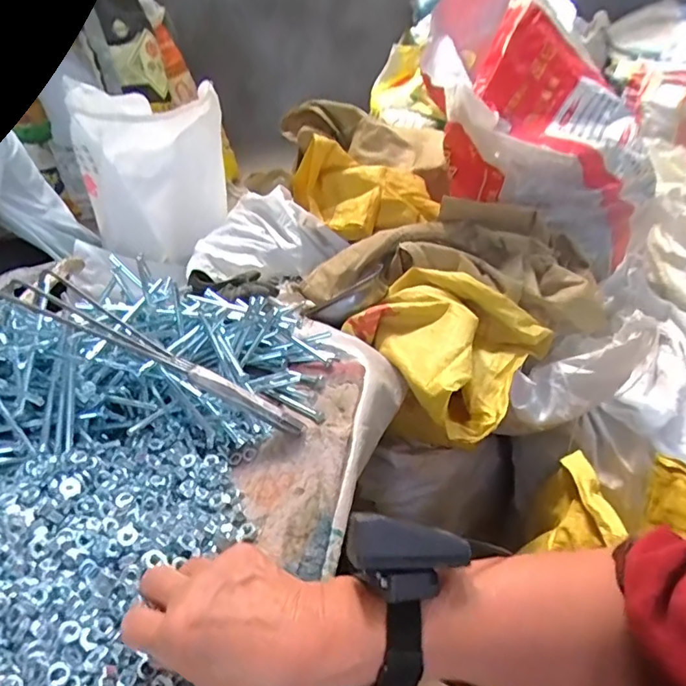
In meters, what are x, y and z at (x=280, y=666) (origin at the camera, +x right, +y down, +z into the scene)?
(-0.035, 0.180, 0.283)

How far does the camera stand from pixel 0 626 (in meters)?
0.32

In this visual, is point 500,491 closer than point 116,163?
Yes

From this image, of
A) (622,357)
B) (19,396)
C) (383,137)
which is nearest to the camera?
(19,396)

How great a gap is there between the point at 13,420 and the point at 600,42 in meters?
2.83

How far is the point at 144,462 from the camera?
1.475 ft

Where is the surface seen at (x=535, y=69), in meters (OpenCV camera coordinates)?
(0.290, -0.413, 0.767)

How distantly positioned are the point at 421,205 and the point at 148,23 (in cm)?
184.2

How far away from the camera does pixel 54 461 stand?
43.1cm

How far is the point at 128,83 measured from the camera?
2.13m

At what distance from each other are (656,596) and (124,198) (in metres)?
1.19

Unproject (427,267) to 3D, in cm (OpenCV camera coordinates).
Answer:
(11.6, -10.3, 69.7)

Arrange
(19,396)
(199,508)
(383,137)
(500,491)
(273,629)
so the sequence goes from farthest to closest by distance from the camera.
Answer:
(383,137)
(500,491)
(19,396)
(199,508)
(273,629)

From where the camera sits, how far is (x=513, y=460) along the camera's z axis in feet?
2.56

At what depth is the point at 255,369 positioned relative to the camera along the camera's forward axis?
0.57m

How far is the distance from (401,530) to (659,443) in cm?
50.1

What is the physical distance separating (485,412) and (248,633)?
37.1 cm

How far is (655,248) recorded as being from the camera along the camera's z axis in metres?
0.96

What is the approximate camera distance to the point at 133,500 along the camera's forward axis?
0.42m

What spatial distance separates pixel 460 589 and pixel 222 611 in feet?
0.46

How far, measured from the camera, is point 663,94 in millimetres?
2182

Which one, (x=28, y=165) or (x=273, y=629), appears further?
(x=28, y=165)

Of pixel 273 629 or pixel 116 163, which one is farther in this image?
pixel 116 163
